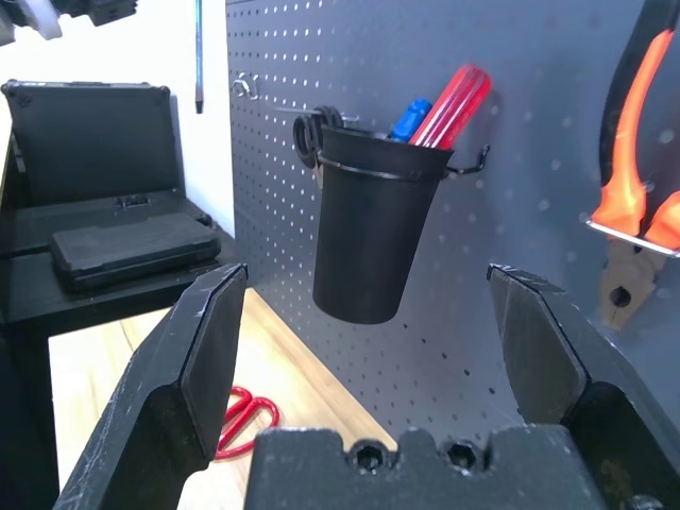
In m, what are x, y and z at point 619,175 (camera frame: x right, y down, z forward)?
(0.124, -0.033, 0.181)

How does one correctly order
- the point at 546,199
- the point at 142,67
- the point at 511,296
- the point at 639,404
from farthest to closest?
the point at 142,67 > the point at 546,199 > the point at 511,296 > the point at 639,404

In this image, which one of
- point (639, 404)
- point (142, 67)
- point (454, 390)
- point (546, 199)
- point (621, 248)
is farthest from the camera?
point (142, 67)

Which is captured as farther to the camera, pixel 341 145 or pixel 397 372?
pixel 397 372

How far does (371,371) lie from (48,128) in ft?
4.030

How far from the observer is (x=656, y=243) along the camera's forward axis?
0.178 metres

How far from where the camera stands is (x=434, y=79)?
0.980 ft

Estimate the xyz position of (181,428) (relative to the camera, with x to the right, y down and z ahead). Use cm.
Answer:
(-3.0, 3.5, 8.1)

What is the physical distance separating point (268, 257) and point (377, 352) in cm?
25.2

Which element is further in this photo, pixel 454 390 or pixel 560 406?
pixel 454 390

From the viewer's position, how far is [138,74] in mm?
1323

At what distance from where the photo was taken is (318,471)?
0.182ft

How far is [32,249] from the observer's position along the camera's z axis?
0.972 m

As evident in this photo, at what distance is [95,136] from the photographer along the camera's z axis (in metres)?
1.223

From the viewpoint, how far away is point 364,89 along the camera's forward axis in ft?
1.194

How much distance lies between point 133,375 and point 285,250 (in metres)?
0.473

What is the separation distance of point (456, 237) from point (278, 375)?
299 millimetres

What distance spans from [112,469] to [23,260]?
3.676 feet

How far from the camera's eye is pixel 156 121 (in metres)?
1.270

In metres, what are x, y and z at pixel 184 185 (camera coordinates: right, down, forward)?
(-0.481, -0.214, 1.325)

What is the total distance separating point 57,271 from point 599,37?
98.6 cm

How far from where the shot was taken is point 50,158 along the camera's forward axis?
120.3 cm
